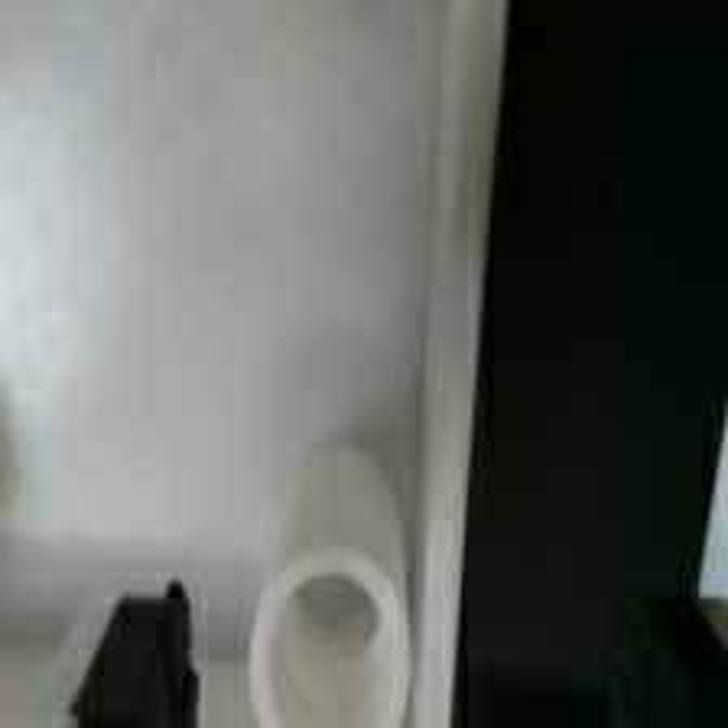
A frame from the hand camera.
**Question:** Depth to the spot at pixel x=547, y=521, please. Report lengths in centimetres.
**Answer:** 13.3

**Question:** Estimate depth: the spot at pixel x=407, y=651. Report lengths in centimetres.
**Answer:** 10.6

**Question:** Tell me how far into the scene the spot at pixel x=222, y=495 sits, measured from the camera. Report lengths in centimetres.
**Answer:** 12.8

**Question:** I'd like to know the distance between the spot at pixel x=222, y=495 and the spot at pixel x=547, y=521. Report lengths in centimetres.
**Answer:** 8.3

**Question:** The spot at pixel x=141, y=355 is how far from the spot at pixel x=407, y=651 in centimetres?
**Answer:** 7.2

**Question:** Estimate the real-world distance between the spot at pixel x=352, y=463 and the spot at pixel x=245, y=375. Report lengths in centimetres.
**Answer:** 2.8

